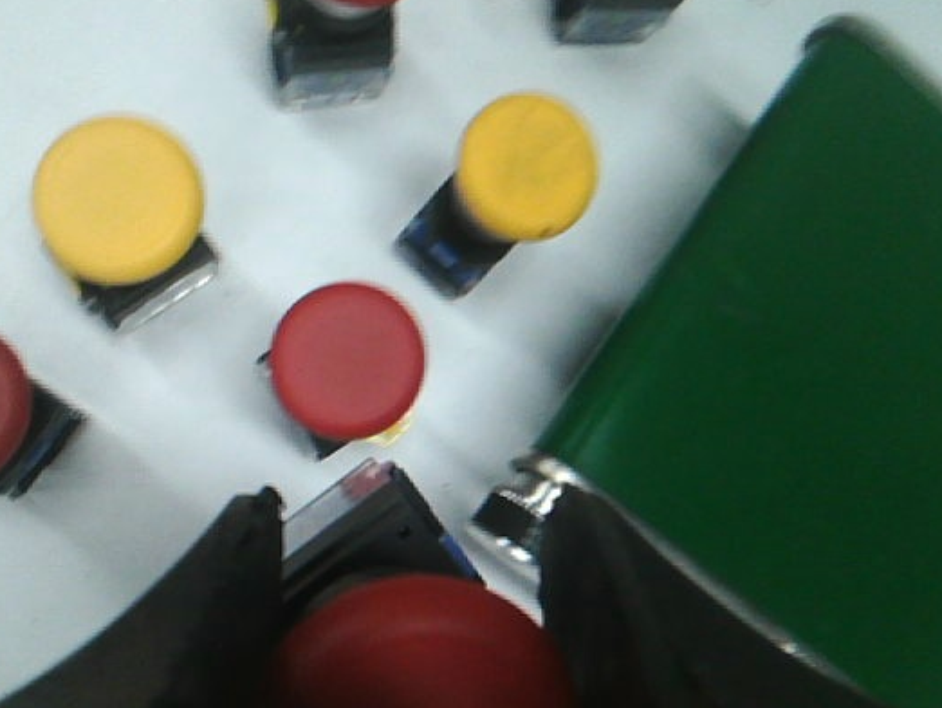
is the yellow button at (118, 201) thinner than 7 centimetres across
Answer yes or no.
yes
